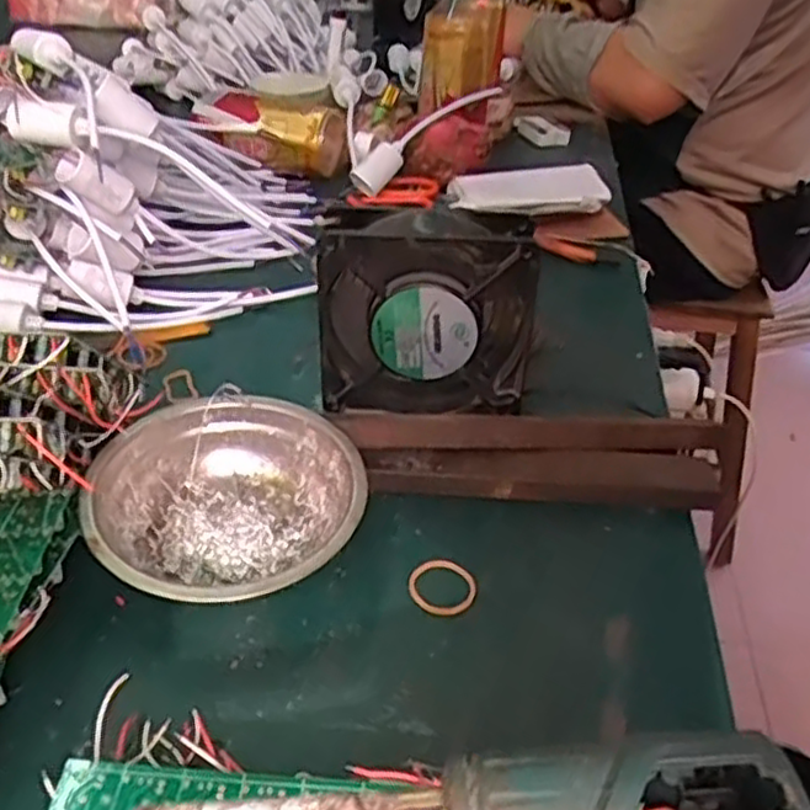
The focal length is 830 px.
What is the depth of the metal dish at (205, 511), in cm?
40.0
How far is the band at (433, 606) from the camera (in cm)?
39.3
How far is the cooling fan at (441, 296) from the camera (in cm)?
48.3
